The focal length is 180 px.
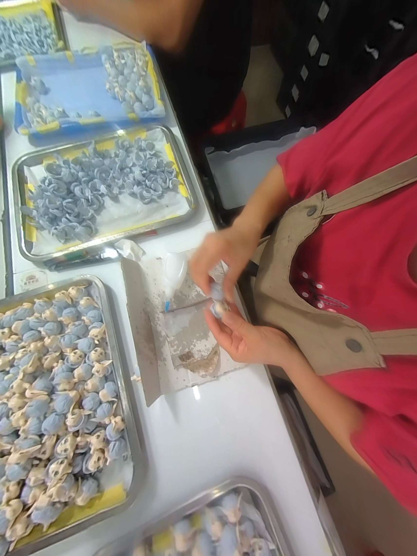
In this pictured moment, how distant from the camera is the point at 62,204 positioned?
353mm

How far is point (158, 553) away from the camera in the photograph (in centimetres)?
24.4

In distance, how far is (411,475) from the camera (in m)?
0.192

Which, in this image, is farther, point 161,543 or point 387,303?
point 161,543

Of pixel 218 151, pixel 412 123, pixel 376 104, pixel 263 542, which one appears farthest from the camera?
pixel 218 151

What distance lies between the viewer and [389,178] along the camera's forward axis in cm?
16.4

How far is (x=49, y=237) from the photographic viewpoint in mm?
364

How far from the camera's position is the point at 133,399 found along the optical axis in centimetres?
29.7

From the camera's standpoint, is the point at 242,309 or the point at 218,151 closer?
the point at 242,309

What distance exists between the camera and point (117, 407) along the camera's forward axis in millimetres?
292

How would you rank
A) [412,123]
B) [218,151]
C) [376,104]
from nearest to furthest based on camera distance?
[412,123]
[376,104]
[218,151]

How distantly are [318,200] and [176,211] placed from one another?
0.261 meters

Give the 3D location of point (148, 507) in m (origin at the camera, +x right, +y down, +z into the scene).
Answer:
(-0.085, 0.325, 0.258)

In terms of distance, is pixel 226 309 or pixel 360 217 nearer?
pixel 360 217

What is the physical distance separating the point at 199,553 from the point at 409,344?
35.8 centimetres

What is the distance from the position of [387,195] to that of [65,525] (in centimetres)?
55.1

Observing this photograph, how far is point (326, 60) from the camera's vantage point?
112.3 centimetres

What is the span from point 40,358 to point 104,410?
132mm

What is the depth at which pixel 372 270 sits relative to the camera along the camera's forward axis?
0.612 ft

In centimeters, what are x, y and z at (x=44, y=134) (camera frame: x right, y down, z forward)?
(-37.6, -33.1, 41.8)

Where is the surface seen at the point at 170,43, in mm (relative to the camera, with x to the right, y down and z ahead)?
(-129, -790, 613)

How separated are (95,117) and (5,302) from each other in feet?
1.407

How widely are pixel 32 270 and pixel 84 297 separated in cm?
13.4
